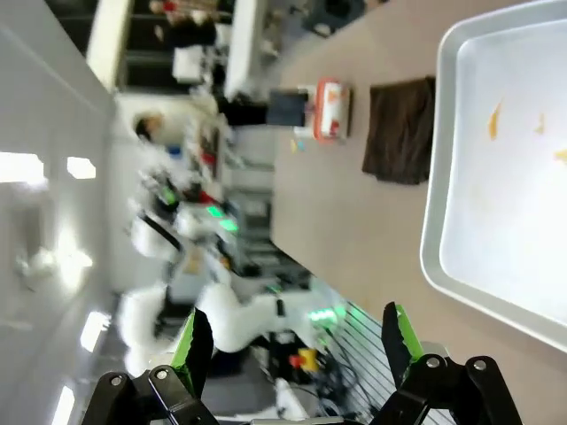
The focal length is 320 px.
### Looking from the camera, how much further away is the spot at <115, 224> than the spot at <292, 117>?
around 474.5 cm

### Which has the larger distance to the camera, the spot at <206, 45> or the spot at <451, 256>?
the spot at <206, 45>

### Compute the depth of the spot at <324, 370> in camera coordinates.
around 98.0 cm

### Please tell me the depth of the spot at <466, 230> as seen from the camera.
around 37.0 cm

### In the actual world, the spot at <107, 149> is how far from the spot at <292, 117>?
around 555.3 cm

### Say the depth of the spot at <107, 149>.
around 511.2 cm

